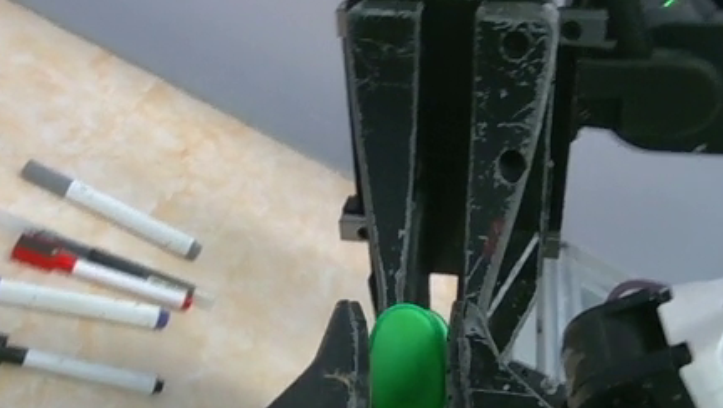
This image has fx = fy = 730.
the spot at (179, 52) camera depth (inches) ... 27.7
camera-to-spot at (136, 378) distance (inches) ... 15.8
camera-nearest of the spot at (400, 246) and the spot at (101, 388) ... spot at (400, 246)
dist the spot at (179, 52) to the spot at (196, 393) (inches) ... 15.3
line length the spot at (136, 378) to the spot at (400, 246) (inches) ... 10.0
straight-line distance the spot at (153, 236) to the spot at (101, 388) (inches) ... 4.8
depth of the spot at (153, 236) (inches) ... 19.2
